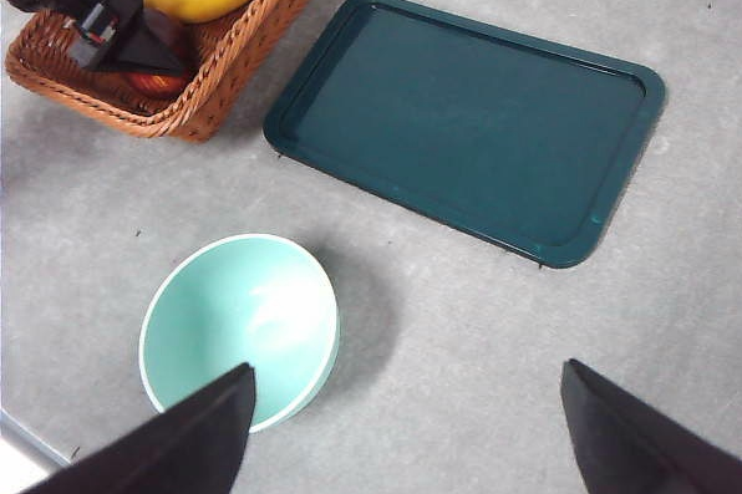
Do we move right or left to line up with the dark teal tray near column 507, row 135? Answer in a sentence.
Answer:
To reach the dark teal tray near column 507, row 135, the hand has to go right.
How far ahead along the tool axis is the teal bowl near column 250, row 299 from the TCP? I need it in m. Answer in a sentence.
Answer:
To be level with the teal bowl near column 250, row 299, the gripper must still advance 0.245 metres.
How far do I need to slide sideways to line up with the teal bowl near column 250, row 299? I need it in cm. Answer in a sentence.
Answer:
To line the gripper up with the teal bowl near column 250, row 299, it needs to move 10.9 centimetres to the left.
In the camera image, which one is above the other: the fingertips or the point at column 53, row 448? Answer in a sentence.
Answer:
The fingertips appear above the point at column 53, row 448 in the camera image.
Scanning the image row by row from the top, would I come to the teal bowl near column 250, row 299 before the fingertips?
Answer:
Yes.
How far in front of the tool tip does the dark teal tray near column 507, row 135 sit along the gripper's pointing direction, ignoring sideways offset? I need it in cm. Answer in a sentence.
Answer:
For the fingertips to be even with the dark teal tray near column 507, row 135, the arm must advance 29.8 centimetres.
